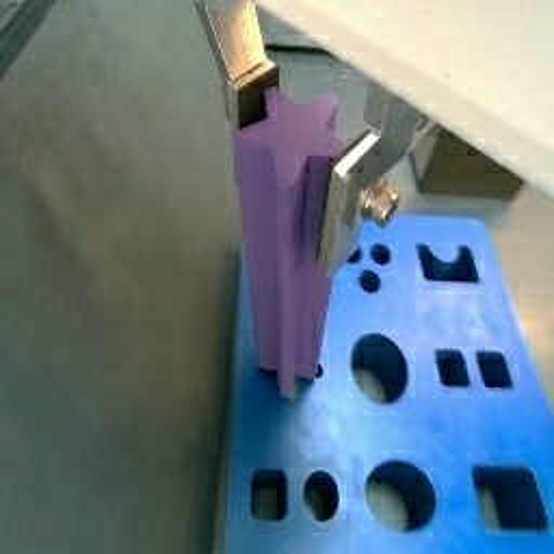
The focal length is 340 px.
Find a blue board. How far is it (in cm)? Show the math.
Location: (431, 433)
Endpoints: (234, 384), (539, 384)
Apparent span = 539 - 234 = 305 px
True span ≈ 22.7 cm
Distance = focal length · true span / apparent span = 340 · 22.7 / 305 = 25.3 cm
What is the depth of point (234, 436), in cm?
22.7
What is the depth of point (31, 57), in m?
0.223
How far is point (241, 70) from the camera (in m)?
0.126
